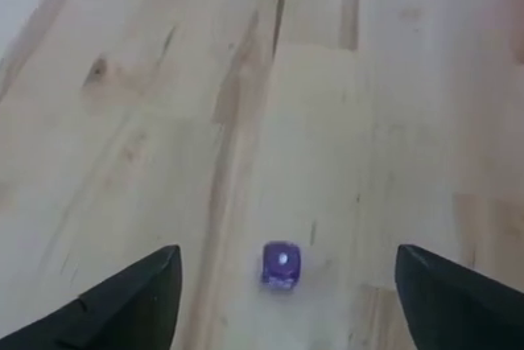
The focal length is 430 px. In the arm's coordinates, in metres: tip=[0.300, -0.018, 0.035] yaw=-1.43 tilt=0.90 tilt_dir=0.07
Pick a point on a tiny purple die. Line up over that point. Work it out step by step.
Tiny purple die: at (279, 266)
Going straight down, the gripper lands at: (271, 313)
Gap right in the picture ≈ 0.003 m
Gap up in the picture ≈ 0.014 m
Picture right, in the arm's axes = (cos(yaw), sin(yaw)) = (cos(-1.43), sin(-1.43)) = (0.140, -0.990)
Picture up, in the arm's axes = (-sin(yaw), cos(yaw)) = (0.990, 0.140)
Move = gap right × picture right + gap up × picture up = 0.003 × (0.140, -0.990) + 0.014 × (0.990, 0.140) = (0.014, -0.001) m
Goal = tip + move = (0.300, -0.018) + (0.014, -0.001) = (0.314, -0.019) m
Distance to move = √(0.014² + (-0.001)²) = 0.014 m
Lined up before moving (within 0.02 m)? 0.014 < 0.02, so yes
